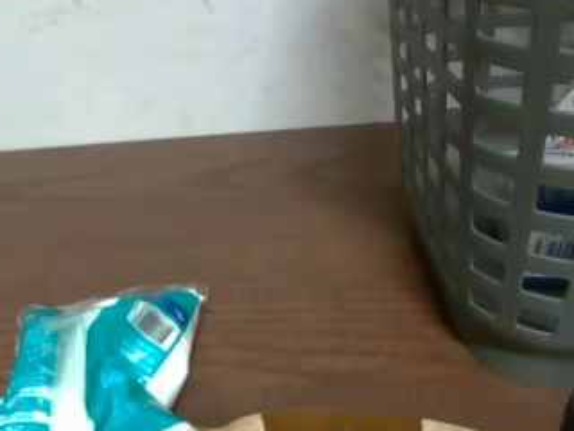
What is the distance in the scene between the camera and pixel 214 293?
389 mm

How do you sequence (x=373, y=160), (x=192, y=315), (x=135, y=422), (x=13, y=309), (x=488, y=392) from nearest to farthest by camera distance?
(x=135, y=422)
(x=488, y=392)
(x=192, y=315)
(x=13, y=309)
(x=373, y=160)

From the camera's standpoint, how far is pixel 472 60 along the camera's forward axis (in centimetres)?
23.9

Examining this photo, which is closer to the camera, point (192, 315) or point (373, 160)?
point (192, 315)

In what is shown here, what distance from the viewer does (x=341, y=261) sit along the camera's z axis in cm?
41.7

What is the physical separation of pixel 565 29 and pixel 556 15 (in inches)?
0.88

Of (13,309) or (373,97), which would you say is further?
(373,97)

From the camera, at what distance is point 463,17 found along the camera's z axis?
0.23 m

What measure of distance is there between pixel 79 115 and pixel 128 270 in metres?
0.26

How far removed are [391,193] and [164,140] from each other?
0.834 feet

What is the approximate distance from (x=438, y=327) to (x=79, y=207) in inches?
12.37

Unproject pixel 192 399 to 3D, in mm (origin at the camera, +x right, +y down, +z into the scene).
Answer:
(-51, 100, 311)

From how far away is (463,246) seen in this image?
0.30m

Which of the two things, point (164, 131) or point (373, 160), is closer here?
point (373, 160)

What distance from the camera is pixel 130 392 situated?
27.4 cm

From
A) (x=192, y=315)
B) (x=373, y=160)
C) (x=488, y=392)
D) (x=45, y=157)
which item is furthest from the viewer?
(x=45, y=157)

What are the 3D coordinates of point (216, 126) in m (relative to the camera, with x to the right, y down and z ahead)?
(-0.077, -0.095, 0.619)

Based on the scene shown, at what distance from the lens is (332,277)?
1.319 feet

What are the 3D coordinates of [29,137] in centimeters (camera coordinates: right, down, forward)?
(-27.8, -8.5, 60.7)

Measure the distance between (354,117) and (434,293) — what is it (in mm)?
289

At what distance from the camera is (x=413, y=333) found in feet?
1.16

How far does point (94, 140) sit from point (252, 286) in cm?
31.5

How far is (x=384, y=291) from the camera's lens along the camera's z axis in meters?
0.39
